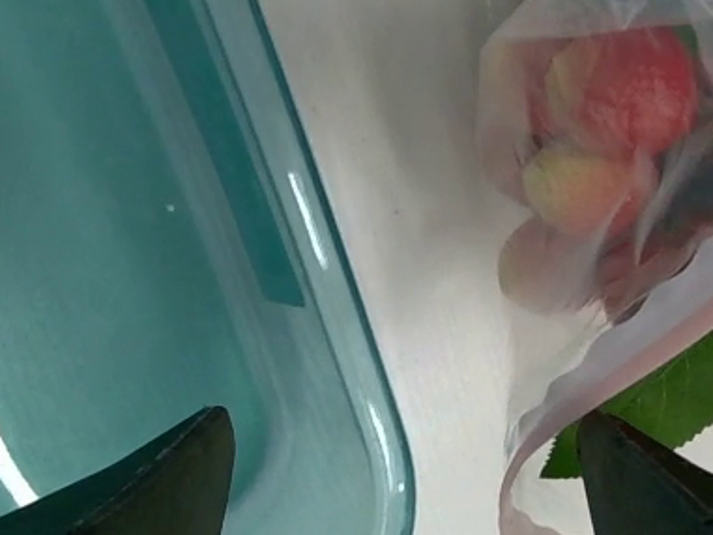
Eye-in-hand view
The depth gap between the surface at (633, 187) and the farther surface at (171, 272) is 79 millimetres.
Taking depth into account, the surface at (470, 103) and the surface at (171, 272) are 142 millimetres apart.
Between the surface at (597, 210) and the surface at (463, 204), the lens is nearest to the surface at (597, 210).
